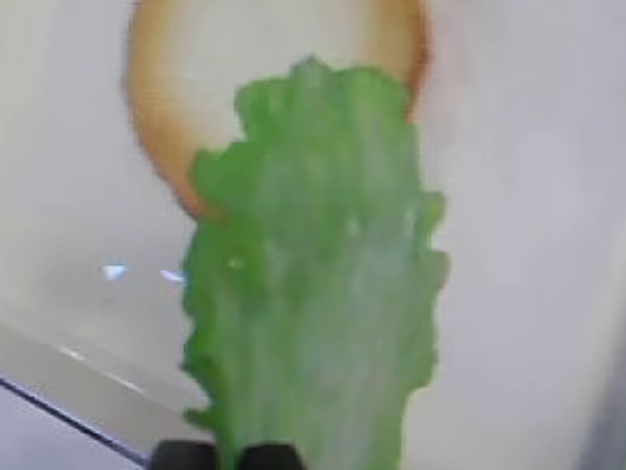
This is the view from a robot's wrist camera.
**Question:** Depth of pixel (569, 450) from the viewer (cm)?
**Answer:** About 28.2 cm.

**Question:** Give me the depth of pixel (163, 118). [cm]
**Answer:** About 32.4 cm.

**Question:** Determine whether pixel (184, 8) is positioned at a distance of less than 50 cm from the camera.
**Answer:** Yes.

**Question:** How much distance separates the camera from pixel (122, 127) (cm)?
**Answer:** About 35.2 cm.

